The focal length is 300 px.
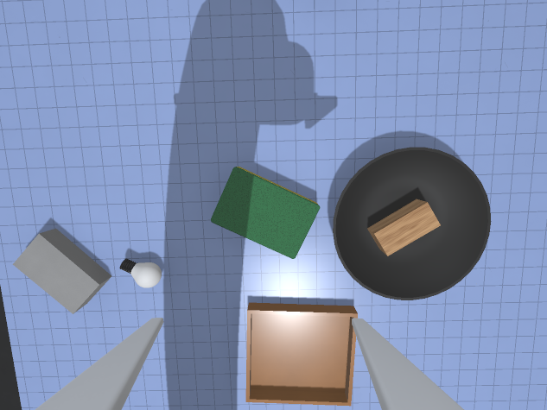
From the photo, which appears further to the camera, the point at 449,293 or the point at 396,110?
the point at 449,293

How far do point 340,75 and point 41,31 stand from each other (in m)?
0.33

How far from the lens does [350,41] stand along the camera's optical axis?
0.32 m

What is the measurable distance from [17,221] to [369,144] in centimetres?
42.0

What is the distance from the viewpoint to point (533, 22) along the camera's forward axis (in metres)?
0.31

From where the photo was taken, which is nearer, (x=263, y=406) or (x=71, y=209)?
(x=71, y=209)

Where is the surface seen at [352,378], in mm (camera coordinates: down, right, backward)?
(207, 94, -357)

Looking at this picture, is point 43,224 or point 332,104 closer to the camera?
point 332,104

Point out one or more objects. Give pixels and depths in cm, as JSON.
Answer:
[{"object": "bulb", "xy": [143, 273], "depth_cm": 33.3}, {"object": "sponge", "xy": [264, 212], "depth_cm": 32.2}, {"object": "block", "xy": [403, 226], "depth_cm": 31.8}, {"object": "bowl", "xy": [431, 251], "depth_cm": 34.4}, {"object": "tray", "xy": [300, 354], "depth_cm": 37.1}]

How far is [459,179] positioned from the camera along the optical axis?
0.32 metres

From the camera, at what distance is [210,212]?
349mm

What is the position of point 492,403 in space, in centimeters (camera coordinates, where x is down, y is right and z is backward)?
(25.3, 27.9, -37.9)

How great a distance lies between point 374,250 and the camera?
13.72 inches

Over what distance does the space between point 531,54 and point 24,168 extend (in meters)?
0.58

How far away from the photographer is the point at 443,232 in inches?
13.42

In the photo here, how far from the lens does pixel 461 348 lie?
1.211 feet

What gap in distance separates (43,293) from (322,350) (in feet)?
1.15

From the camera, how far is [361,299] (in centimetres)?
36.2
